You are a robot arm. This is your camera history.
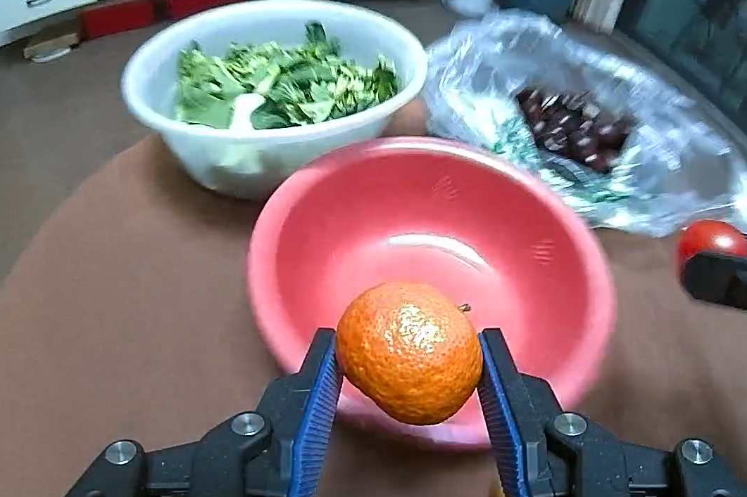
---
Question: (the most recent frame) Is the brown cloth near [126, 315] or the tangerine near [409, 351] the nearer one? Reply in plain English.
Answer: It looks like the tangerine is nearer.

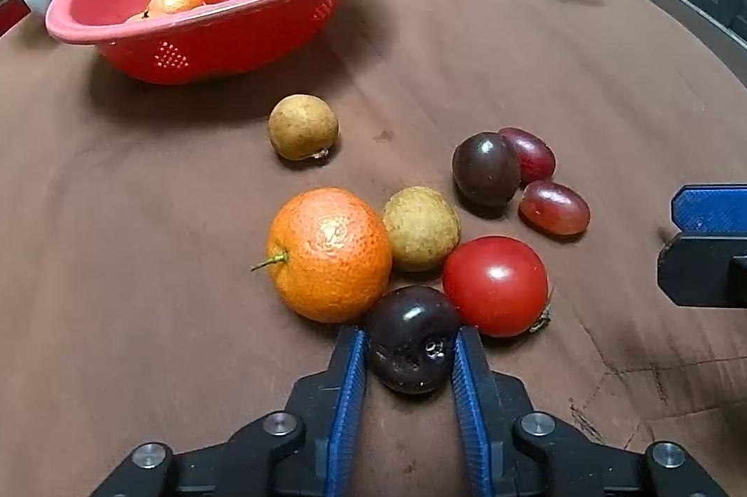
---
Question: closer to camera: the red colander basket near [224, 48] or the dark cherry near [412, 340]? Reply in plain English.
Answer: The dark cherry is closer to the camera.

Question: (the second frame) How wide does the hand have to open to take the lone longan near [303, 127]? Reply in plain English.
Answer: My estimate is 2.8 cm.

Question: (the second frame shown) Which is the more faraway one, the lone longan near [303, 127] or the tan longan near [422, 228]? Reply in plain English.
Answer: The lone longan is further away.

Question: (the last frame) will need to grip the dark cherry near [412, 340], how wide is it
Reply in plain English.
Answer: About 2.5 cm across.

